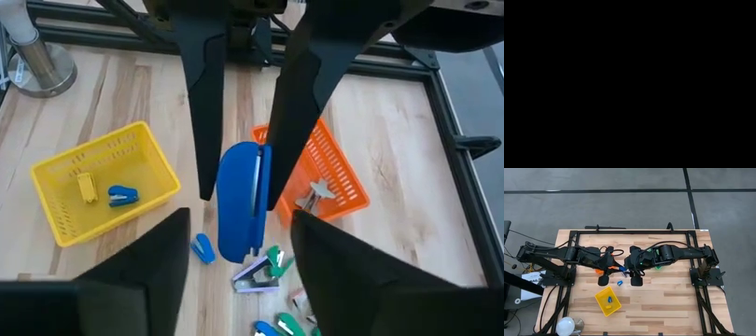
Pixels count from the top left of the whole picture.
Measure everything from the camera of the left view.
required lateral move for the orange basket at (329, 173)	right
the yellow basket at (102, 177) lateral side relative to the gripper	left
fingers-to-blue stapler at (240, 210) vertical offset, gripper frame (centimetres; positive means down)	-1
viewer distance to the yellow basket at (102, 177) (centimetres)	43
